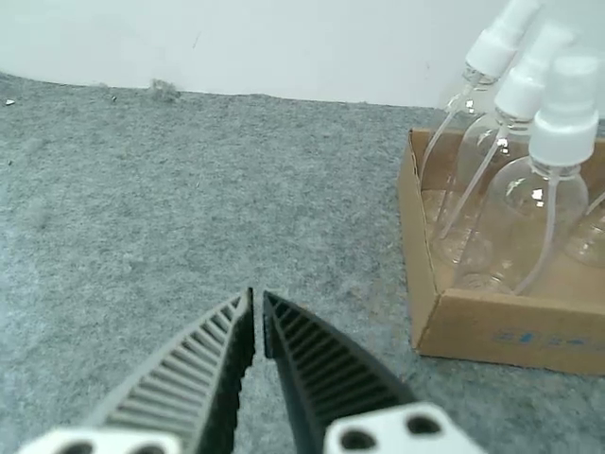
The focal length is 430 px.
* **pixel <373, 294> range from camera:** 28.1 cm
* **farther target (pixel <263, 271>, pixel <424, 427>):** pixel <263, 271>
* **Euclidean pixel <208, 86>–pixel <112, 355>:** 34.1 cm
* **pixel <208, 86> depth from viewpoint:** 49.3 cm
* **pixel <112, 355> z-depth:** 24.9 cm
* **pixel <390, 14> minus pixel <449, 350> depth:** 17.4 cm
